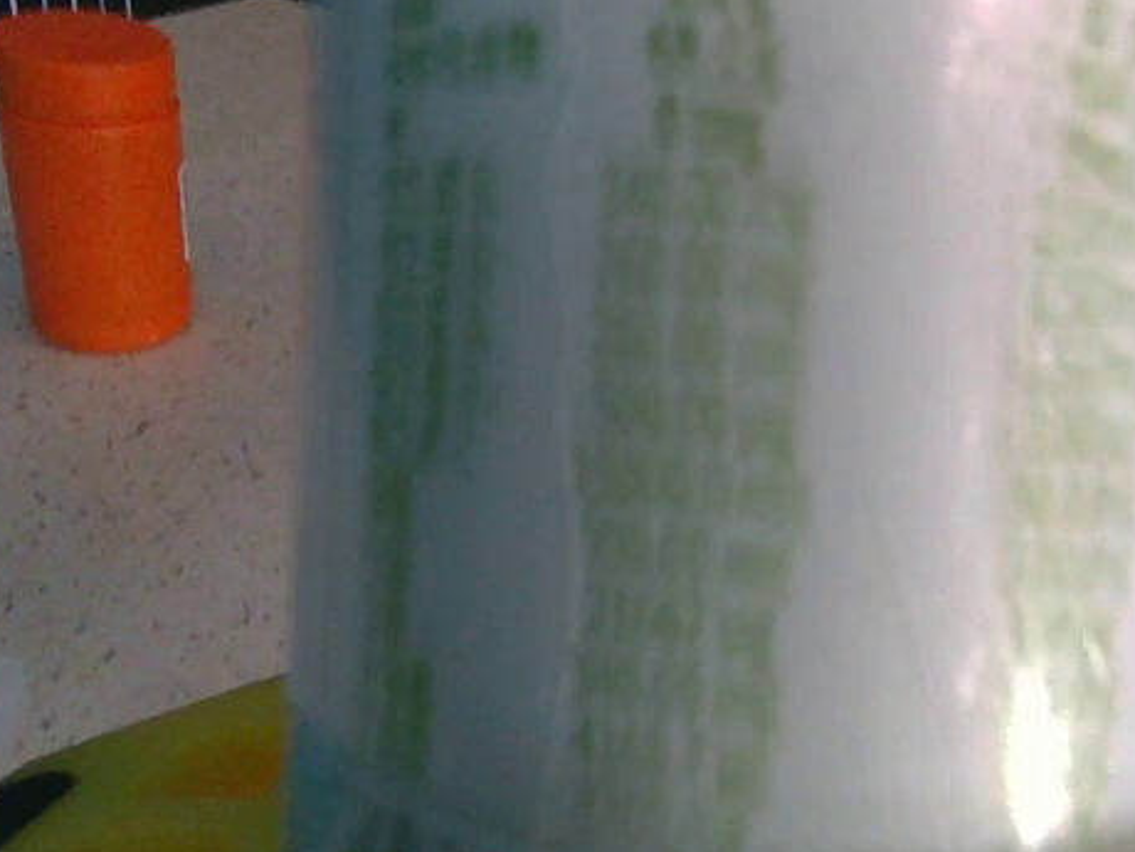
Figure out the length of the small orange cylindrical bottle. No need to be exact. Write numbers in words.
Twelve centimetres.
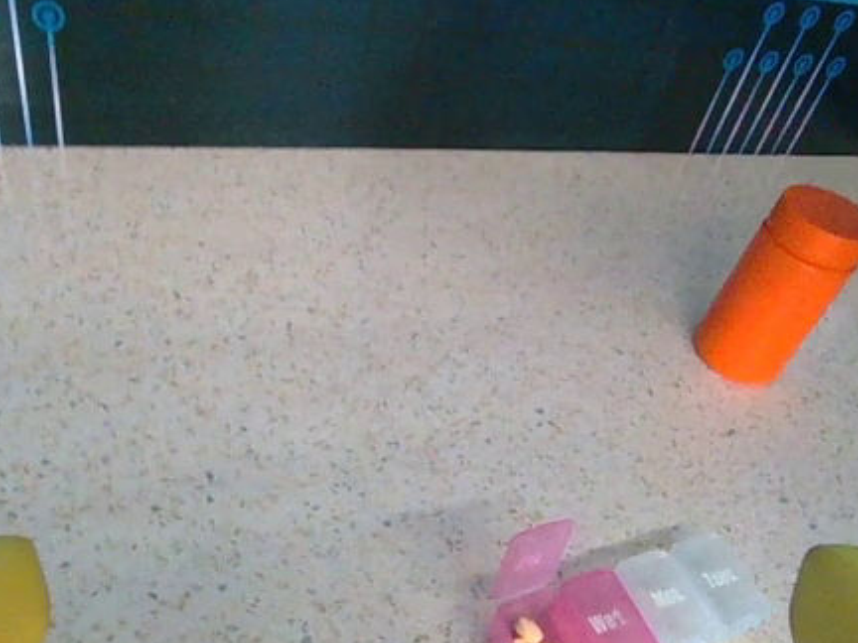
Figure out the length of the orange bottle. No need to be exact. Write numbers in words.
Twelve centimetres.
